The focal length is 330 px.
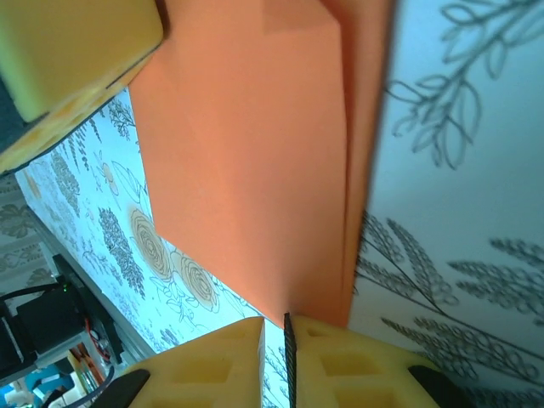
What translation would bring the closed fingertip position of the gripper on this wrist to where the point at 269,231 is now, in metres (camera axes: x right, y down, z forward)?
(-0.002, -0.029, -0.010)

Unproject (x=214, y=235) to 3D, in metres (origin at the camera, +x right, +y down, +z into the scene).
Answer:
(-0.019, 0.010, 0.105)

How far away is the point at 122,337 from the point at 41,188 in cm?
18.5

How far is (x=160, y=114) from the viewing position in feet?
0.335

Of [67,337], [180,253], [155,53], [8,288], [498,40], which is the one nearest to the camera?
[498,40]

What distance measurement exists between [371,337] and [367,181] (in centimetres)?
3.7

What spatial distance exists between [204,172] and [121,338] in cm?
32.2

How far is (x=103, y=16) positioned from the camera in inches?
2.79

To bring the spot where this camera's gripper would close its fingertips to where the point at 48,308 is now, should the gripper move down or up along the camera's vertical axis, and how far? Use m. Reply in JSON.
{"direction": "down", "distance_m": 0.084}

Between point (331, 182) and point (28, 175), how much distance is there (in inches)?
18.31

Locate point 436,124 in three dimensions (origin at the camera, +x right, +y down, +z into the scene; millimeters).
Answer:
(23, -11, 48)

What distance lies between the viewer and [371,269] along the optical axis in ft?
0.219

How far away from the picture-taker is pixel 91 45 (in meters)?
0.070

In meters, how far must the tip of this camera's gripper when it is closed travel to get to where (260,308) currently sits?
0.011

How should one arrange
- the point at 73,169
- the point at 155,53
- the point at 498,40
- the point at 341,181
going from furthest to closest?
the point at 73,169, the point at 155,53, the point at 341,181, the point at 498,40

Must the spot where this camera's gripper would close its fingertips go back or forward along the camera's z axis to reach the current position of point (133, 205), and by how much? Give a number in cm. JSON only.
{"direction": "forward", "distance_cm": 6.4}

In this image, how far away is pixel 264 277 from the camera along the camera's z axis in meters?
0.093

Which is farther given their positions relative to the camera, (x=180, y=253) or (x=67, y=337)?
(x=67, y=337)

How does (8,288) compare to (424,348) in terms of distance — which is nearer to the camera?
(424,348)

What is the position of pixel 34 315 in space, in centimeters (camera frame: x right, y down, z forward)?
(-26.9, 12.6, 36.8)

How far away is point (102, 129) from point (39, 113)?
0.092 m

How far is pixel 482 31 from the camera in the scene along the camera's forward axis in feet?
0.132

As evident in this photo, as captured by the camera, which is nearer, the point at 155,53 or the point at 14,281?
the point at 155,53

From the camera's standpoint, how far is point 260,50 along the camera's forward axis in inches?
2.52

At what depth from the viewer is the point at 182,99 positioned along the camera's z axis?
90 millimetres

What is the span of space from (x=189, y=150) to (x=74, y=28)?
0.040 m

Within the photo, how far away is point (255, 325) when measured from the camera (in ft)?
0.267
